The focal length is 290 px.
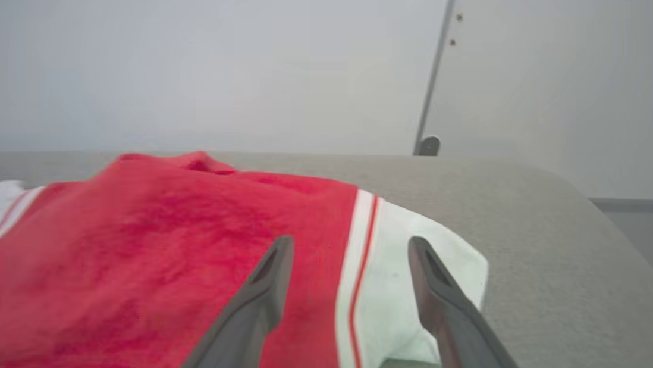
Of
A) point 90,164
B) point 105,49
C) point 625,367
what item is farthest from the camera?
point 105,49

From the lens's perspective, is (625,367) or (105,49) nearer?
(625,367)

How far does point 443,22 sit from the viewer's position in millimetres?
438

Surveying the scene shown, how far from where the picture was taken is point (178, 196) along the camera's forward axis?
175 mm

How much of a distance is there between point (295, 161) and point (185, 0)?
279 millimetres

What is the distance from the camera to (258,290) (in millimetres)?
81

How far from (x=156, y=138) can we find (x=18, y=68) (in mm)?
215

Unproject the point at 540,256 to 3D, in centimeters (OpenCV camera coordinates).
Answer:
(19.0, 6.4, 24.7)

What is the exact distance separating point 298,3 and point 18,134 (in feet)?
1.787

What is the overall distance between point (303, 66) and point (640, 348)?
1.617 feet

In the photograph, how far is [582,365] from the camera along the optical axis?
0.568ft

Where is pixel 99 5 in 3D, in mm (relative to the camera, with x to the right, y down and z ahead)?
(-310, -245, 419)

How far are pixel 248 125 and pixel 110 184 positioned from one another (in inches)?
14.58

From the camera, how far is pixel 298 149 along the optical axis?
56.4 cm

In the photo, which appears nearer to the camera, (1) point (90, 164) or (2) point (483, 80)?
(1) point (90, 164)

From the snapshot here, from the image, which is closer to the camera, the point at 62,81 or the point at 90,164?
the point at 90,164

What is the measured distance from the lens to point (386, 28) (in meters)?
0.442

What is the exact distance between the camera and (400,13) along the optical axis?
43.0cm

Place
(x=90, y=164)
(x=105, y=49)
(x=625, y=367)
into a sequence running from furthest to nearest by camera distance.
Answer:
1. (x=105, y=49)
2. (x=90, y=164)
3. (x=625, y=367)

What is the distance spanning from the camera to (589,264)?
9.37 inches

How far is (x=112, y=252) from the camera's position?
0.554 ft

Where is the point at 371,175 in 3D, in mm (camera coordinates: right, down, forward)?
(52, -9, 337)

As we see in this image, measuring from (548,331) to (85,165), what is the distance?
18.68 inches
